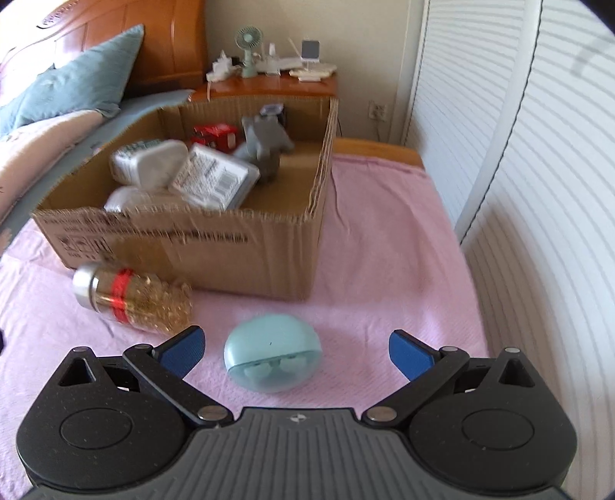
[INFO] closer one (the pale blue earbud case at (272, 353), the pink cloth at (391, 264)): pale blue earbud case
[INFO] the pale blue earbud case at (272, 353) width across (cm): 5.8
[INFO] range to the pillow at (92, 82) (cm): 65.5
